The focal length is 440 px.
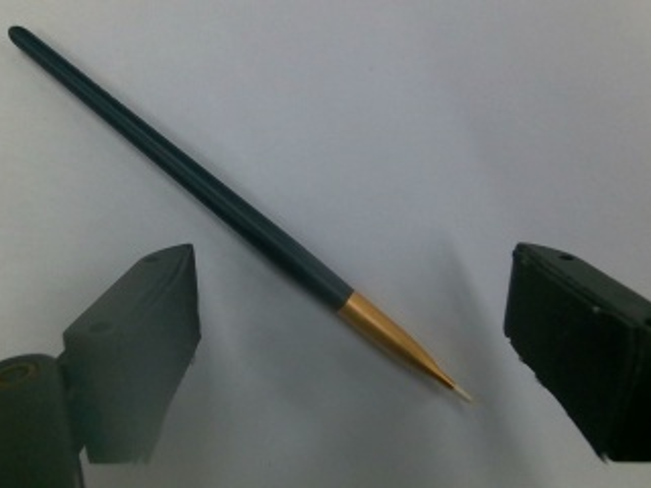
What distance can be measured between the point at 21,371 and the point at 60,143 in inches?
2.91

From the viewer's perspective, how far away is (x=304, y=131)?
0.119m

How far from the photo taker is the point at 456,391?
0.120 metres

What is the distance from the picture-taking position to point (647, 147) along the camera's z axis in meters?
0.130

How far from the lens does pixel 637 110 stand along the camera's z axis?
5.12 inches

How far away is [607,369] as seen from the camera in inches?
2.69

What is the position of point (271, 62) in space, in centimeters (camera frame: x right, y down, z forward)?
(-1.5, -4.9, 11.9)

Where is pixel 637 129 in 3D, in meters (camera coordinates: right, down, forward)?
(0.091, -0.033, 0.130)

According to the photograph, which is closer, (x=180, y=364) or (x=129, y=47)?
(x=180, y=364)

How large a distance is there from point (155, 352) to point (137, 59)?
0.082 metres

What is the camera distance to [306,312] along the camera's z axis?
118 millimetres

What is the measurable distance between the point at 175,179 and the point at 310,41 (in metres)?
0.052

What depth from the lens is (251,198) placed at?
0.117m

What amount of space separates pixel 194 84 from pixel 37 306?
7.0cm

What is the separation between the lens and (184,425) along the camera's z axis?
113mm

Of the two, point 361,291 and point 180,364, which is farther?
point 361,291

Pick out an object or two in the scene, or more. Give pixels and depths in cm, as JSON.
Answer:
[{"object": "white table", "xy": [497, 123], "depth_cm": 12.5}]
